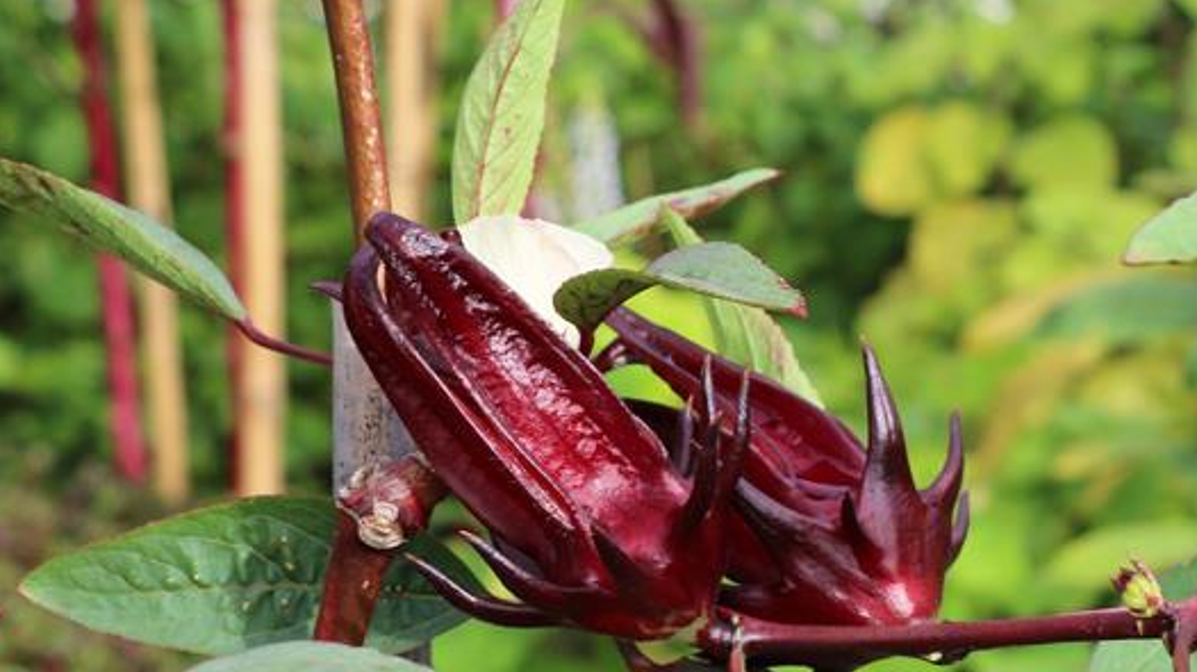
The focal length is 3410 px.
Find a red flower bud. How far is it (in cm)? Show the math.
Position in the image: (542, 445)
Opposite edges: (362, 253), (706, 616)
Apparent size = sqrt((706 - 362)**2 + (616 - 253)**2) = 500 px
True size ~ 5.0 cm
Distance = focal length * true size / apparent size = 3410 * 5.0 / 500 = 34.1 cm
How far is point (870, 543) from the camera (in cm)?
35.4
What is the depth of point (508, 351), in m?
0.342
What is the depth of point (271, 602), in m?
0.377
